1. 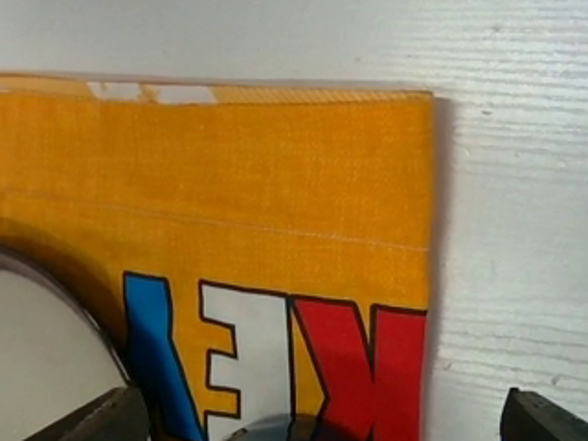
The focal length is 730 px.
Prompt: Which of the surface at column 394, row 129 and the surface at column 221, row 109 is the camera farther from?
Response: The surface at column 221, row 109

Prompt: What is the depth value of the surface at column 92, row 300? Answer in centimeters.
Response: Roughly 31.8 cm

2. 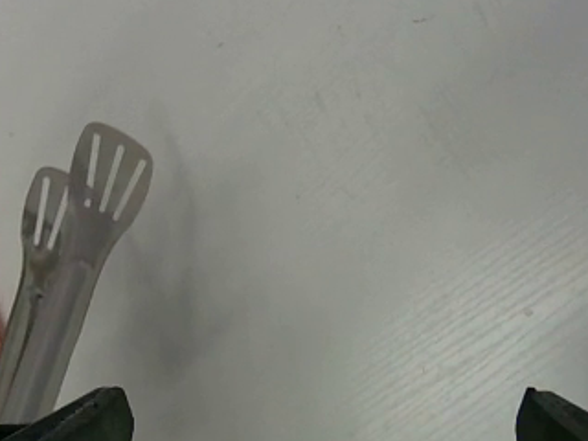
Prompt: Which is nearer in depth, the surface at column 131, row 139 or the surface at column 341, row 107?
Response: The surface at column 341, row 107

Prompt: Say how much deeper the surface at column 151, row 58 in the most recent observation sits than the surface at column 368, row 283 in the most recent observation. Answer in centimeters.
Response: Roughly 8.4 cm

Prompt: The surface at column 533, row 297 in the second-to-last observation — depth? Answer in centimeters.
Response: Roughly 23.2 cm

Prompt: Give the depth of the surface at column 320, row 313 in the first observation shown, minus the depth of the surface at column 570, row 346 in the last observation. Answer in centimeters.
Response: -5.6 cm

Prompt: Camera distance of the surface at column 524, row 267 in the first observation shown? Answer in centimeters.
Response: Roughly 23.3 cm

